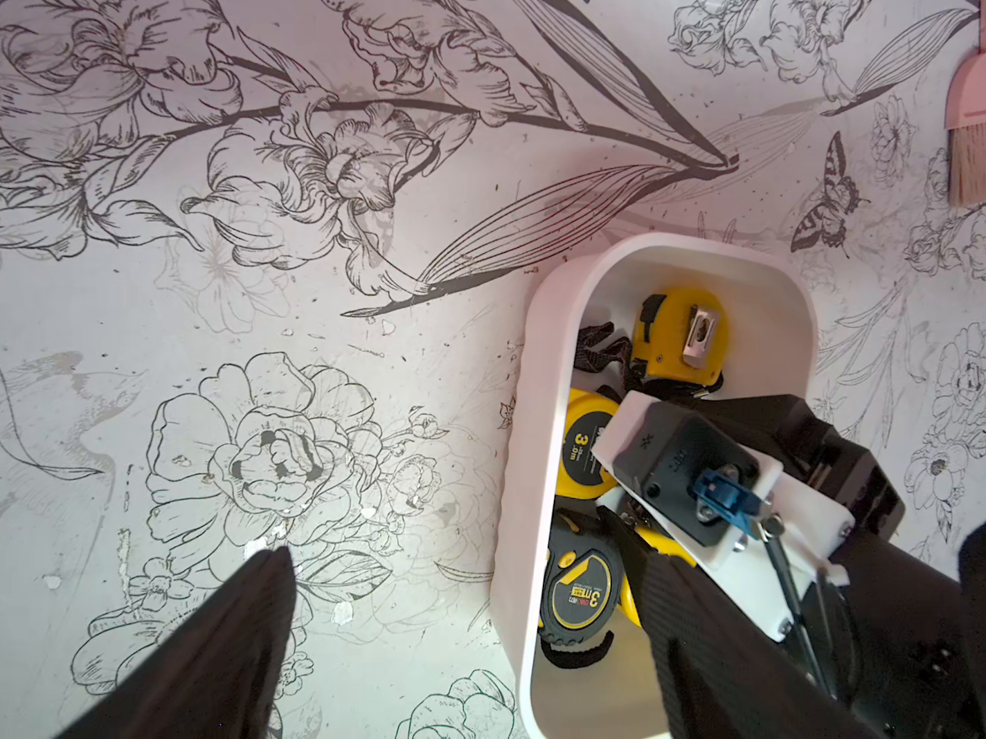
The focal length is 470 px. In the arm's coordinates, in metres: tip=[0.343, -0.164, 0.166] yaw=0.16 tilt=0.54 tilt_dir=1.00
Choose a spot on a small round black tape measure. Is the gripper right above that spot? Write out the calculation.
Small round black tape measure: pixel (584, 567)
Going straight down, the gripper lands at: (361, 399)
Offset right in the picture: about 0.112 m
Offset up in the picture: about -0.089 m
Picture right, in the arm's axes = (cos(yaw), sin(yaw)) = (cos(0.16), sin(0.16)) = (0.987, 0.159)
Picture up, in the arm's axes = (-sin(yaw), cos(yaw)) = (-0.159, 0.987)
Move = offset right * picture right + offset up * picture up = 0.112 * (0.987, 0.159) + (-0.089) * (-0.159, 0.987) = (0.125, -0.070) m
New position = tip + move = (0.343, -0.164) + (0.125, -0.070) = (0.468, -0.234) m
Distance to move = sqrt(0.125^2 + (-0.070)^2) = 0.143 m
Lined up (within 0.02 m)? 0.143 >= 0.02, so no
